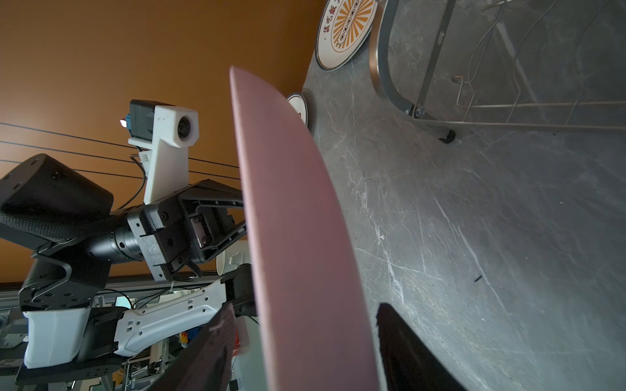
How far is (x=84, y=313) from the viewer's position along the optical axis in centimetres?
26.9

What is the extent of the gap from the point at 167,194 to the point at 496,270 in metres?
0.33

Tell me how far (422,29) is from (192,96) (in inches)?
20.35

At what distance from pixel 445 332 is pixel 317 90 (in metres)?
0.48

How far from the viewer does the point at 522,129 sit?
0.693 feet

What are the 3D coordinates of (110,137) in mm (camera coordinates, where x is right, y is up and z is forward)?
(-467, 116, 527)

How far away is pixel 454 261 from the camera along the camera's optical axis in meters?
0.25

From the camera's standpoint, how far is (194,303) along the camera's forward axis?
409 mm

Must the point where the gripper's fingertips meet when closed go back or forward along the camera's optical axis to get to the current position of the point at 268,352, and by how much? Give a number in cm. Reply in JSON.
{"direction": "back", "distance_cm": 4.0}

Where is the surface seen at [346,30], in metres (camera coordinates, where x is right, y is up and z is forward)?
(0.085, 0.304, 0.448)

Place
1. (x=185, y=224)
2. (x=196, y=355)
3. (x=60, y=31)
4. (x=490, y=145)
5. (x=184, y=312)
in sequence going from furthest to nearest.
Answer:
(x=60, y=31), (x=184, y=312), (x=490, y=145), (x=185, y=224), (x=196, y=355)

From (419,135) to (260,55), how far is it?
18.52 inches

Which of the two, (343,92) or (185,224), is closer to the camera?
(185,224)

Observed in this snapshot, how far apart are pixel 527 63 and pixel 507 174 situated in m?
0.10

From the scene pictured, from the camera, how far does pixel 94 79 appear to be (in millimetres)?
475

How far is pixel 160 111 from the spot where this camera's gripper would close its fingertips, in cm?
18.8

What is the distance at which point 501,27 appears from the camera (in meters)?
0.23

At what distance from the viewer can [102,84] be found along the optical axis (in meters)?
0.48

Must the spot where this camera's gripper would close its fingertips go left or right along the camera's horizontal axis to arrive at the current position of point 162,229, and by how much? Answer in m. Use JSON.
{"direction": "left", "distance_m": 0.121}

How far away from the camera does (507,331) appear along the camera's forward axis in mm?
204

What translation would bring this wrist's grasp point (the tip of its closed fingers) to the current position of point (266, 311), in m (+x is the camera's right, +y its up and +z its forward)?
(-0.009, 0.021, -0.037)

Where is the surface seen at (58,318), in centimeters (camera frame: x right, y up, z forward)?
(-28.8, -14.2, 25.6)

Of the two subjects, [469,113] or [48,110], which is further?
[48,110]

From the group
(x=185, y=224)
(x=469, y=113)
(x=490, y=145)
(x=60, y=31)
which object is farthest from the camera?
(x=60, y=31)

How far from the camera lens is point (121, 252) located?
0.707ft

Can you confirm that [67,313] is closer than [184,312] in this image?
Yes

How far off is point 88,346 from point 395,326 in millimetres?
525
